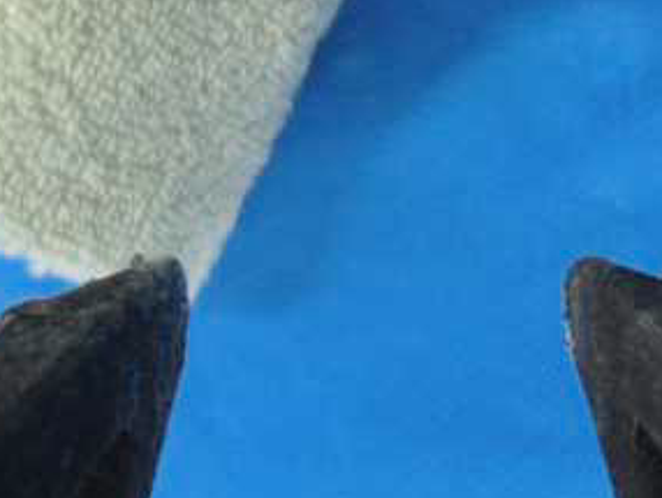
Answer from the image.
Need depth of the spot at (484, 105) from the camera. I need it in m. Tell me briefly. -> The range from the camera to the spot at (484, 105) is 0.279 meters.
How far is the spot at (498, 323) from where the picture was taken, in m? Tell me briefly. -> The spot at (498, 323) is at a depth of 0.279 meters.
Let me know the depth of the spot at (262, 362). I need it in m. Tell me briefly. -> The spot at (262, 362) has a depth from the camera of 0.280 meters.
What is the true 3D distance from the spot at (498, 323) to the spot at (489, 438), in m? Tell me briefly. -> As the crow flies, the spot at (498, 323) to the spot at (489, 438) is 0.022 meters.
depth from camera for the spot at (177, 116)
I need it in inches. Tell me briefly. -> The spot at (177, 116) is at a depth of 9.5 inches.
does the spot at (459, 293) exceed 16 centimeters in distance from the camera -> Yes.
